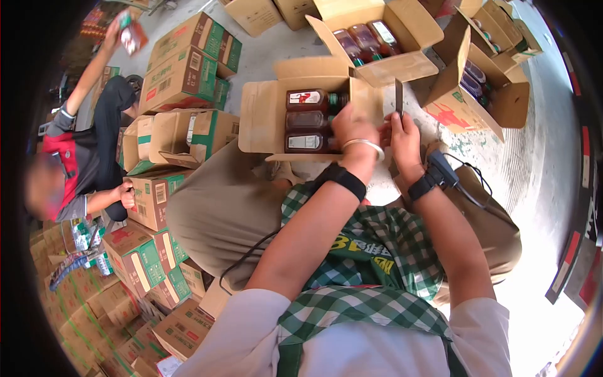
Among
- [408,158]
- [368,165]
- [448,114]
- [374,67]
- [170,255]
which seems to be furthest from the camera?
[170,255]

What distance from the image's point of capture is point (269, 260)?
0.237 m

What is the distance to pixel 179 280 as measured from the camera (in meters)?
0.754

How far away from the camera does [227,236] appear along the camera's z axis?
33.1cm

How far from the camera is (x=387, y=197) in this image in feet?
2.302

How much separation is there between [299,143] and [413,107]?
0.484 m

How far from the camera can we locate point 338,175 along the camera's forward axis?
25.7 centimetres

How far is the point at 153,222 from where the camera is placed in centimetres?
50.0

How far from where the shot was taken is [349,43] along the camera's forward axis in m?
0.389

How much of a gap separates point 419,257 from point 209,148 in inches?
21.90

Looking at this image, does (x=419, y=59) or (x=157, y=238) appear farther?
(x=157, y=238)

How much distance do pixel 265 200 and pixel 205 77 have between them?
51.3 centimetres

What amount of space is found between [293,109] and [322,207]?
32.9cm

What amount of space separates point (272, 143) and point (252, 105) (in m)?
0.103

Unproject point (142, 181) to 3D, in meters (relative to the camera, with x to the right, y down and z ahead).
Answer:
(-0.629, -0.068, 0.479)

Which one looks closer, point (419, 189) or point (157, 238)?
point (419, 189)

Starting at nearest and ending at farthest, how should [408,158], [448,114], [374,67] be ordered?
1. [408,158]
2. [374,67]
3. [448,114]

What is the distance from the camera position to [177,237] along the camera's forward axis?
0.322 meters

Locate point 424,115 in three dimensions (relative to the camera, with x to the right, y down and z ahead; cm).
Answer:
(41.4, -32.7, 60.7)

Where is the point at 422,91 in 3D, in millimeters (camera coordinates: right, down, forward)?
(416, -428, 584)

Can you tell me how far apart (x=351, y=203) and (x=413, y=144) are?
161mm

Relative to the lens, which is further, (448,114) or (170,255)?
(170,255)

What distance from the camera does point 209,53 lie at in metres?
0.472
